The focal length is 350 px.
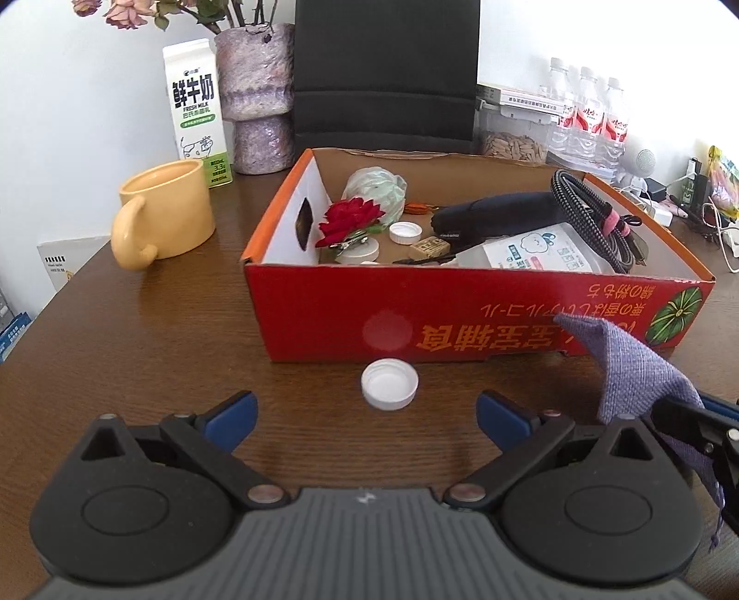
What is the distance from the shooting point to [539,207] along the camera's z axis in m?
0.199

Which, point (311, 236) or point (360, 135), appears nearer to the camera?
point (311, 236)

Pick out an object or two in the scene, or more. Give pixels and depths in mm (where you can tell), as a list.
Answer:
- white bottle cap (389, 384): 178 mm
- black paper bag (388, 69): 385 mm
- red flower (351, 219): 255 mm
- coiled cable (596, 208)
- milk carton (196, 111): 377 mm
- red box (416, 319): 174 mm

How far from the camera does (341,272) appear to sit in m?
0.154

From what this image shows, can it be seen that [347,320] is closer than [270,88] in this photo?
Yes

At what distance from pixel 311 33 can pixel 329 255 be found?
0.341 meters

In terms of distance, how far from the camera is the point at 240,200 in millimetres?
411

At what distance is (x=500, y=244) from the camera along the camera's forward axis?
20.5cm

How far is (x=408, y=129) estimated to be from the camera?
17.16 inches

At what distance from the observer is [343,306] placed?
16.7cm

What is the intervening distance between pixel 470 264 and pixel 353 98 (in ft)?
1.134

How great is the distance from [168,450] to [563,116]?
24.75 inches

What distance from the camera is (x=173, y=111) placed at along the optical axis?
14.08 inches

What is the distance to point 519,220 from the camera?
21.0 cm

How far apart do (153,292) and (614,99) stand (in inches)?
28.93

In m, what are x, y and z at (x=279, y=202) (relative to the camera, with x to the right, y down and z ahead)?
(-0.058, -0.070, 0.214)

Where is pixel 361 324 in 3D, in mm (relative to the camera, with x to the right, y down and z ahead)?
(-3, 8, 176)

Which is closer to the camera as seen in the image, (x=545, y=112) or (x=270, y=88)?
(x=545, y=112)
